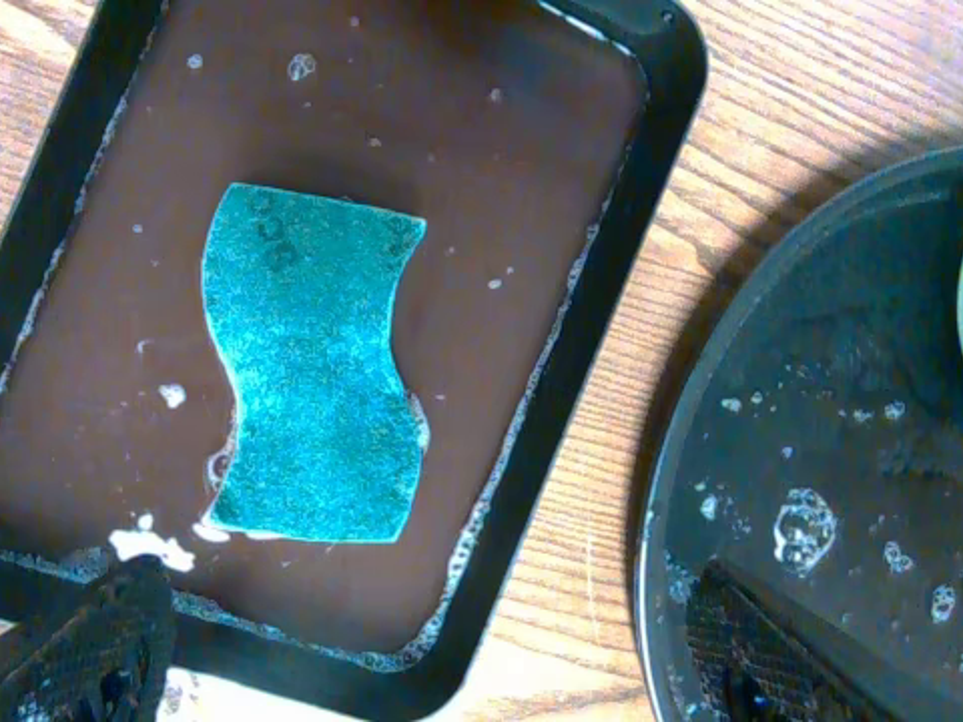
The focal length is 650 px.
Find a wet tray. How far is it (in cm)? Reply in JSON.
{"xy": [488, 117], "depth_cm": 24.7}
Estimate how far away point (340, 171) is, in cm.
23.7
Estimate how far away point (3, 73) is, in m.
0.218
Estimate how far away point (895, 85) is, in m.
0.294
